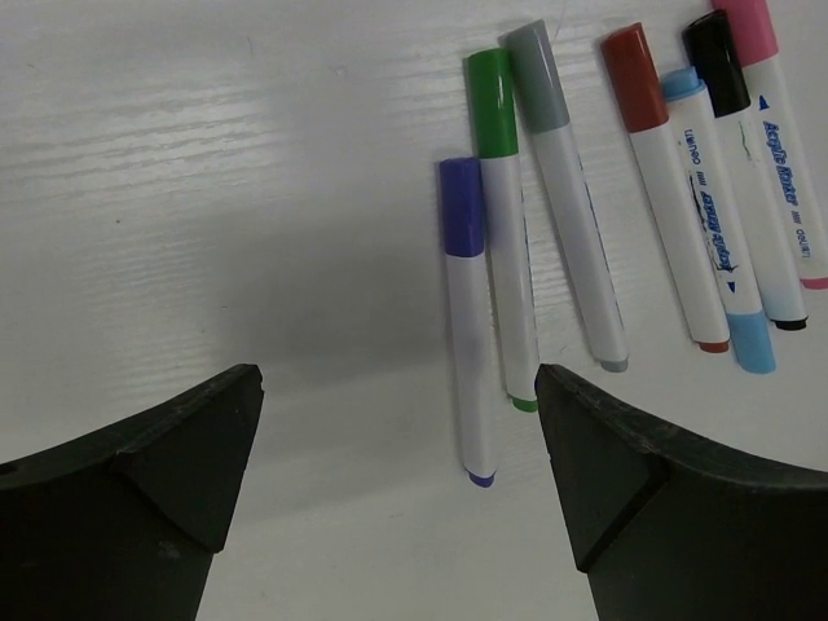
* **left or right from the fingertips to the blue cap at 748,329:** right
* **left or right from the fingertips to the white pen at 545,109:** right
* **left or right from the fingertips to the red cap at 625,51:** right
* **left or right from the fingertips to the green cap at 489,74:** right
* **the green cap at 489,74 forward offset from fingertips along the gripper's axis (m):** 0.067
